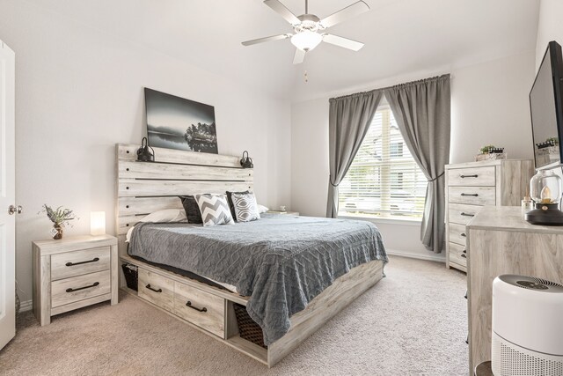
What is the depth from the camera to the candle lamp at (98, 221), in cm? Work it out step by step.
Edge pixels: (97, 211), (97, 235)
True size across the view ≈ 23.7 cm
Apparent size = 235 - 211 = 24 px
Focal length ≈ 290 px
Depth = focal length × true size / apparent size = 290 × 23.7 / 24 = 286.4 cm
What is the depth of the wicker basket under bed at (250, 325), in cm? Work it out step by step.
Edge pixels: (233, 303), (266, 348)
True size across the view ≈ 37.7 cm
Apparent size = √((266 - 233)² + (348 - 303)²) = 56 px
Depth = focal length × true size / apparent size = 290 × 37.7 / 56 = 195.2 cm
